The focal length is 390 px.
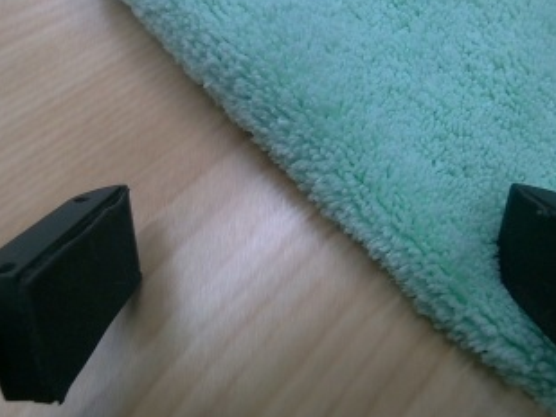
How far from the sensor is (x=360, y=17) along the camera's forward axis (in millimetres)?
106

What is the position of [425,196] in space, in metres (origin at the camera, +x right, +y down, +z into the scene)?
(0.033, -0.003, 0.087)

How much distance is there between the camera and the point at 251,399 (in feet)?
0.290

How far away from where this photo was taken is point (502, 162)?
92 mm

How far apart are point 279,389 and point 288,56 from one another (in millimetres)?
79

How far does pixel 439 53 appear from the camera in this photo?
0.104m

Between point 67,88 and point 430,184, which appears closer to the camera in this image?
point 430,184

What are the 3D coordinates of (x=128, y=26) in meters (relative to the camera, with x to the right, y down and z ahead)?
(-0.049, -0.060, 0.128)

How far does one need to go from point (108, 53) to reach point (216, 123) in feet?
0.145

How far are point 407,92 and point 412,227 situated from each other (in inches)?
1.44

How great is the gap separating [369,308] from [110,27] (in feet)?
0.388

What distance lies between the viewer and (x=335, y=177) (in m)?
0.087

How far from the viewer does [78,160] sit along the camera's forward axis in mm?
111

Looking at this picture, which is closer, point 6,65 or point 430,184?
point 430,184

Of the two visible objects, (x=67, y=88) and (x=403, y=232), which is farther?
(x=67, y=88)

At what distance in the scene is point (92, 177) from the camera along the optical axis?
0.358 ft

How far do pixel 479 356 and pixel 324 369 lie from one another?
0.036m

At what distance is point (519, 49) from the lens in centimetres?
10.5

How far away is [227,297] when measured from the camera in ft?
0.317

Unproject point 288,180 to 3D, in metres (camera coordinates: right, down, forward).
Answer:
(0.003, -0.008, 0.108)

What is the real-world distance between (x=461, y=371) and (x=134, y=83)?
0.119 metres
